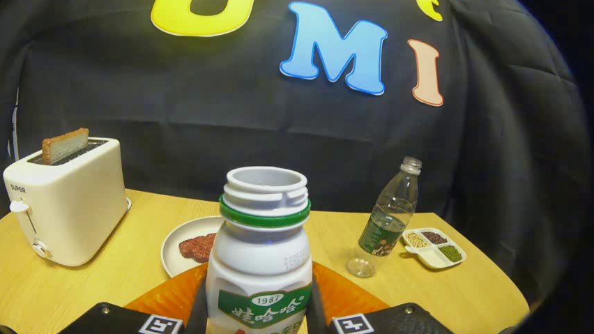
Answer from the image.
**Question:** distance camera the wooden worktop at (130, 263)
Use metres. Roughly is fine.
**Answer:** approx. 0.24 m

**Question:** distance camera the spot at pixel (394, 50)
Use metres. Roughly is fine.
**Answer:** approx. 0.63 m

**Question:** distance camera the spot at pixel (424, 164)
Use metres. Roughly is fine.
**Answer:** approx. 0.80 m

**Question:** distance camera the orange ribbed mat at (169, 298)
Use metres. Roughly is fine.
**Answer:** approx. 0.08 m

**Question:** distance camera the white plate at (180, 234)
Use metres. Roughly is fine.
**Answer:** approx. 0.33 m

